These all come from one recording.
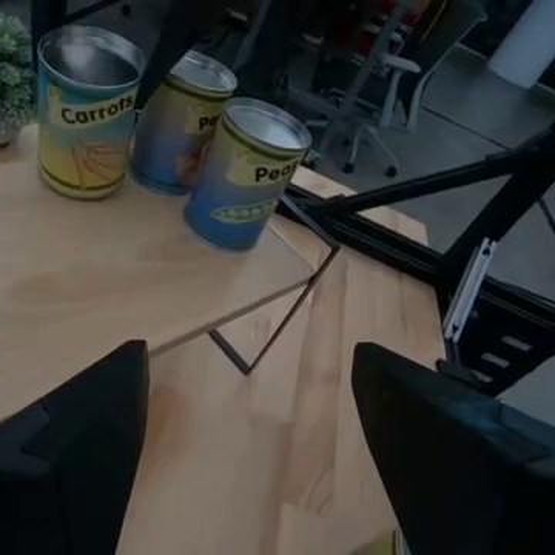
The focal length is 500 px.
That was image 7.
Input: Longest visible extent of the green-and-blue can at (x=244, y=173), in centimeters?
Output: 11.3cm
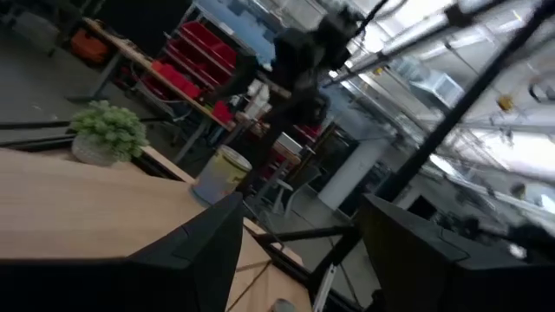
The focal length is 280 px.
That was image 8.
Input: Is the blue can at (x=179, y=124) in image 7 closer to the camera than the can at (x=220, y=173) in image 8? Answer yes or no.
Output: Yes
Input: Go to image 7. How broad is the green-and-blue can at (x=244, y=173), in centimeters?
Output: 6.3cm
